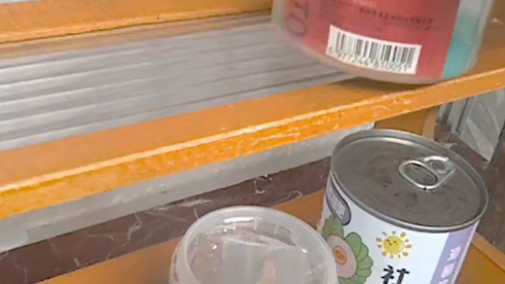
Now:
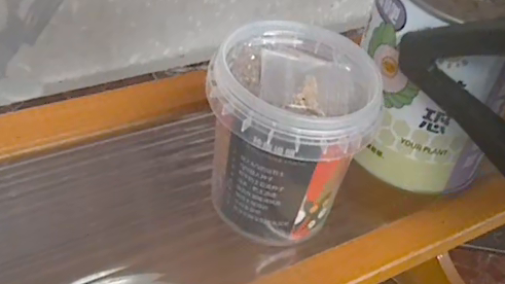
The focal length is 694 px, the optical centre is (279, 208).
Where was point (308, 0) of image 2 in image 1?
hidden
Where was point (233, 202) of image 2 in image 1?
out of view
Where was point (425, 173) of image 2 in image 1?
out of view
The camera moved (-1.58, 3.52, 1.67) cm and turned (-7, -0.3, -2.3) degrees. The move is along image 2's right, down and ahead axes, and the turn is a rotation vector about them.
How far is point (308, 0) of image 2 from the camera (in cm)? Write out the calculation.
Match in image 1: hidden, so can't triangulate
Depth by eye ≈ 74.9 cm
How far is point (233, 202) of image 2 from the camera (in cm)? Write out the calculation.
Match in image 1: out of view, so can't triangulate
Depth by eye ≈ 28.8 cm
